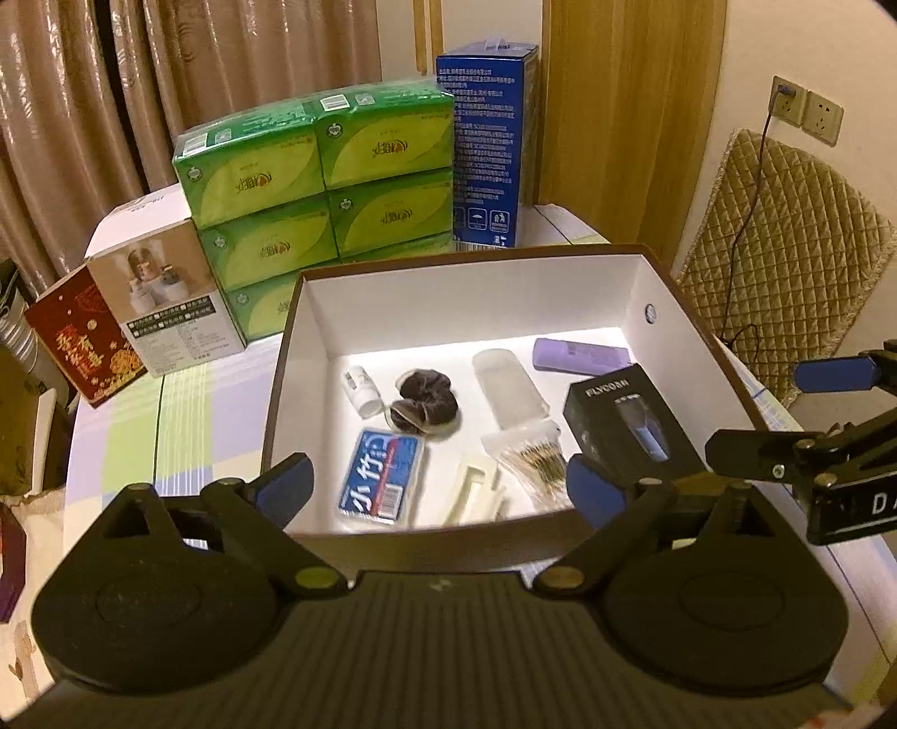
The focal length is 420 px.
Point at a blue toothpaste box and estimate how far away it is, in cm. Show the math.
Pixel: (378, 487)
Edge pixels: (349, 468), (415, 483)
Apparent size = sqrt((415 - 349)**2 + (483 - 468)**2) = 68 px
Actual size ~ 5.3 cm
Distance = focal length * actual size / apparent size = 420 * 5.3 / 68 = 32.7 cm
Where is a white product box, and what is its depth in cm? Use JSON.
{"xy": [144, 257], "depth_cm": 32.0}
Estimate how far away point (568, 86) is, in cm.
51.8
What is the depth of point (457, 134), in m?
0.398
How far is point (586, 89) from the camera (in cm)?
53.3
